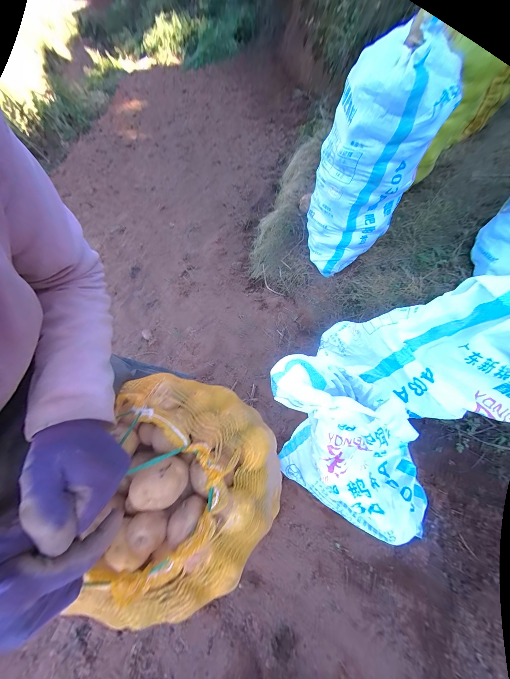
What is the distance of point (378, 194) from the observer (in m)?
0.923

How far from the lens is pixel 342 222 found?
103.3cm

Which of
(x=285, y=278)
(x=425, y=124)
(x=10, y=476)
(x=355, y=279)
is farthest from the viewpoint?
(x=285, y=278)

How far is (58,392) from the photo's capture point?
0.685ft

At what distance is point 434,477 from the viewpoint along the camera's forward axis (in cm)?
87.2

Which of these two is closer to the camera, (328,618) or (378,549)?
(328,618)

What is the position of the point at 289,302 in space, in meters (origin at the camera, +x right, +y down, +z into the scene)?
(0.211, -0.226, 1.359)

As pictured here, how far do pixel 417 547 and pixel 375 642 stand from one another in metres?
0.292

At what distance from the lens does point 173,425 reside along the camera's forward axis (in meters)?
0.306

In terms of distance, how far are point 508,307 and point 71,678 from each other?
1623 millimetres

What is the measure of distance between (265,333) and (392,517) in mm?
936

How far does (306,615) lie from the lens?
70.5 cm

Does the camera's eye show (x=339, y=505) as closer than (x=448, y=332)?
No

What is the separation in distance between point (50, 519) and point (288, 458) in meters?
0.825

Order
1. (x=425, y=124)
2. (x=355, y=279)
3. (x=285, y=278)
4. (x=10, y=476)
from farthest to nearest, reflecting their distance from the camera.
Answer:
1. (x=285, y=278)
2. (x=355, y=279)
3. (x=425, y=124)
4. (x=10, y=476)

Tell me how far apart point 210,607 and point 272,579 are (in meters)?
0.223

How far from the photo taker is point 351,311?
1209 millimetres

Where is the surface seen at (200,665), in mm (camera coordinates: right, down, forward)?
(-168, 1014, 695)

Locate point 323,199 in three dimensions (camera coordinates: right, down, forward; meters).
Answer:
(0.308, -0.635, 1.012)

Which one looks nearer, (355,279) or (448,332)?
(448,332)

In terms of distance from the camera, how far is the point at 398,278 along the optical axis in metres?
1.122

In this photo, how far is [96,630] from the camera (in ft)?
2.483

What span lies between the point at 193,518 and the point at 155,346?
126.3cm
